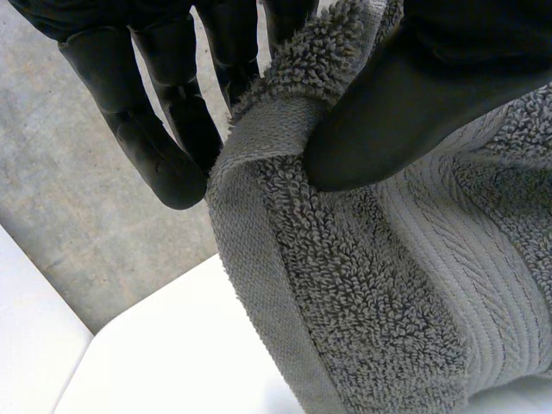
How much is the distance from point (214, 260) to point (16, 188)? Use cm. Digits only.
33.8
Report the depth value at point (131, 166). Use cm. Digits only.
57.7
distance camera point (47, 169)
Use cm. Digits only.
54.7
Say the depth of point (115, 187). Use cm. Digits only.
57.6
